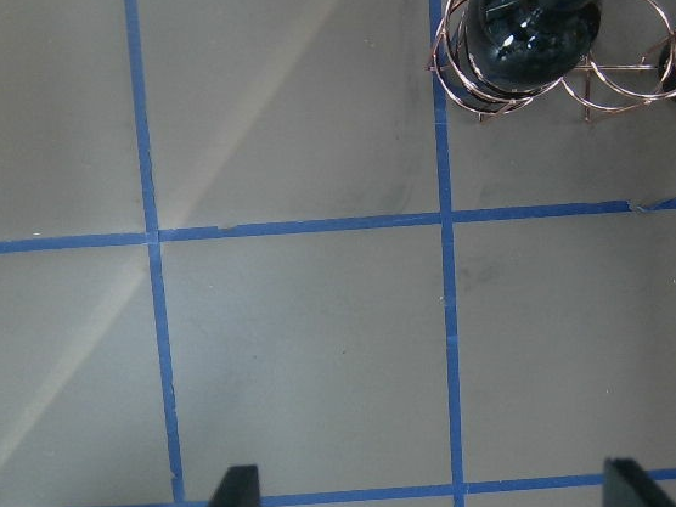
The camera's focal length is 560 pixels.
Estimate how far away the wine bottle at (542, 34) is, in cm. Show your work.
Real span ≈ 6.9 cm
Edges: (466, 34), (597, 34)
Apparent span = 597 - 466 = 131 px
Depth = focal length * real span / apparent span = 560 * 6.9 / 131 = 29.5 cm
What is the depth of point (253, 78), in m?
0.453
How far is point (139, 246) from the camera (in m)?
0.466
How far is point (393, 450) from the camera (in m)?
0.490
